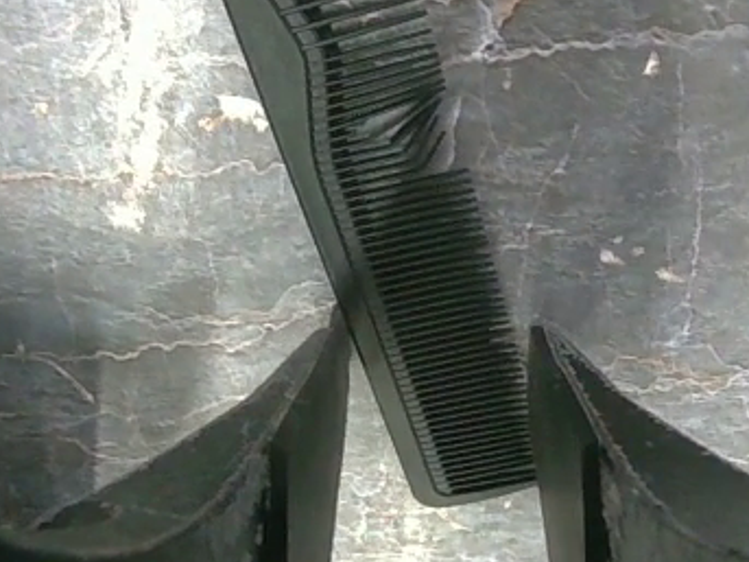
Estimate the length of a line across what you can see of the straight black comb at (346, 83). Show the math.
Physical span ≈ 2.8 cm
Endpoints: (268, 113), (438, 50)
Span in pixels = sqrt((438 - 268)^2 + (113 - 50)^2) = 181 px
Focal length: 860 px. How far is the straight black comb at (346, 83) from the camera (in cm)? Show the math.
Depth = focal length * physical span / span in pixels = 860 * 2.8 / 181 = 13.3 cm
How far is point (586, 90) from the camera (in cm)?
13.0
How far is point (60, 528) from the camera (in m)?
0.068
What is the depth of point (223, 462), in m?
0.089
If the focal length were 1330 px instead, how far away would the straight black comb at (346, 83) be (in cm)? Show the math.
Depth = focal length * physical span / span in pixels = 1330 * 2.8 / 181 = 20.6 cm
